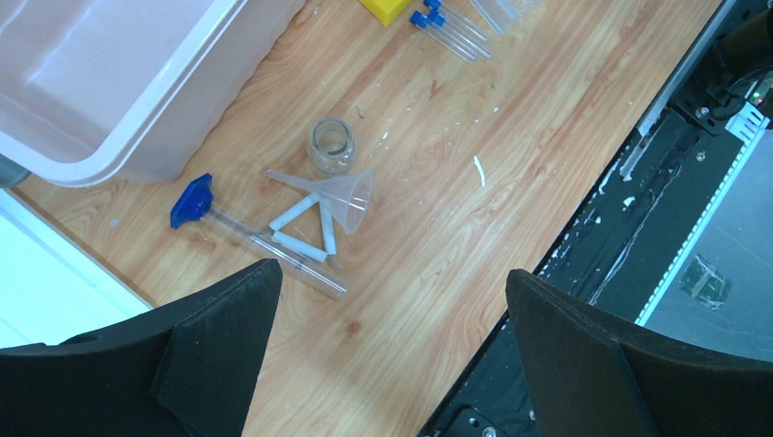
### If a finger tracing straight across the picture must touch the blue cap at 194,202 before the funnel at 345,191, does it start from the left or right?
left

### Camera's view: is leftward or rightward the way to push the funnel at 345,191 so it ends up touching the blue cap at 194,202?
leftward

